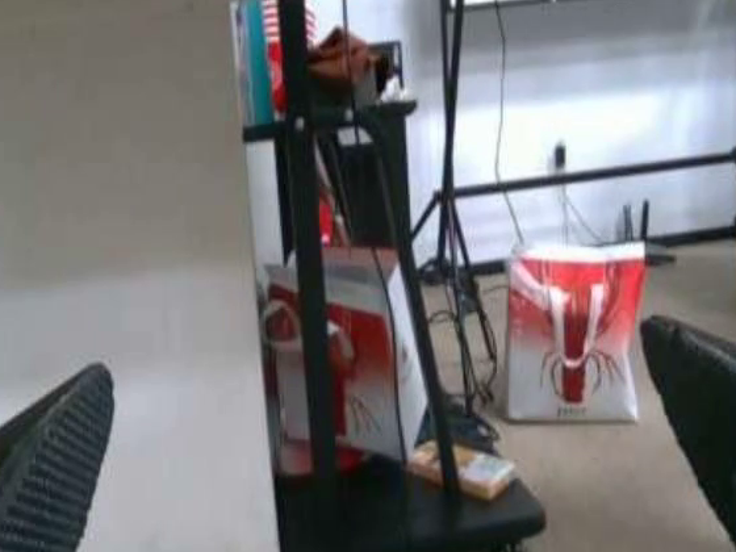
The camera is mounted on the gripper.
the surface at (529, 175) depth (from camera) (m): 3.1
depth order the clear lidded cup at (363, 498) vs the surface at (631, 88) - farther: no clear lidded cup in this image
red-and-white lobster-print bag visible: yep
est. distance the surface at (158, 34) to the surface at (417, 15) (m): 2.2
